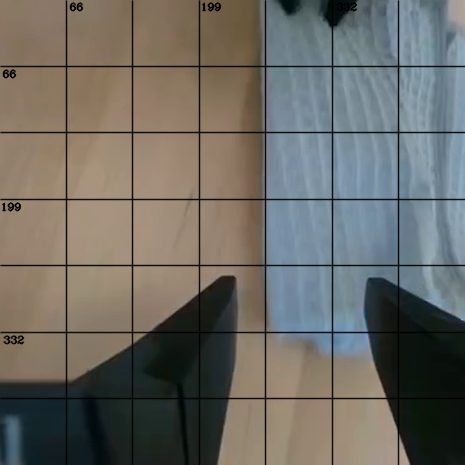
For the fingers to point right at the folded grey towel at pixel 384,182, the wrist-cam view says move up.
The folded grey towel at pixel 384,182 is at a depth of 179 mm.
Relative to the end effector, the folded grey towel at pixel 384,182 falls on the right.
